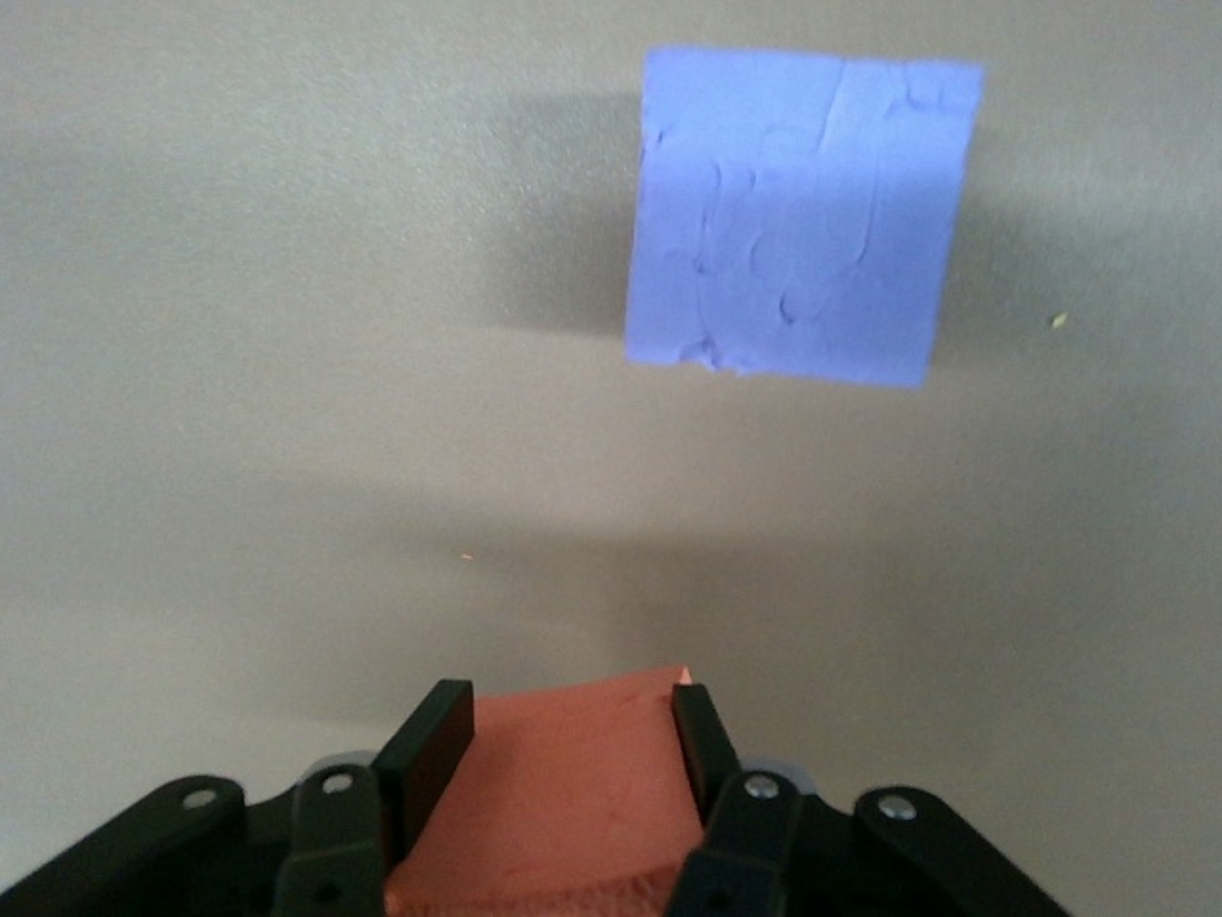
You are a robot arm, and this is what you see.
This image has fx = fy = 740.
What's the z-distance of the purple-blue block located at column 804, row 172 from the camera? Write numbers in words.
Fourteen centimetres.
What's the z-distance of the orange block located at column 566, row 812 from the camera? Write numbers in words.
Thirteen centimetres.
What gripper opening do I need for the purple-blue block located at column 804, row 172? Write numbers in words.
Six centimetres.
